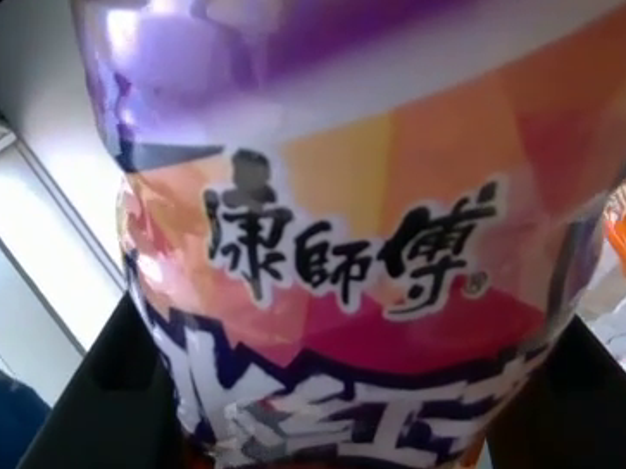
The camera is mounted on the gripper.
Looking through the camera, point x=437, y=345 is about 6.6 cm away.
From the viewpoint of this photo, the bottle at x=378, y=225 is 5.8 cm away.
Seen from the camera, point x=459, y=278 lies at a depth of 6.2 cm.
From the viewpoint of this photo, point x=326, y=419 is 7.1 cm away.
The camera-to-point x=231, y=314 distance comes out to 6.5 cm.
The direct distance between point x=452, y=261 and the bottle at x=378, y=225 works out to 1.0 cm.
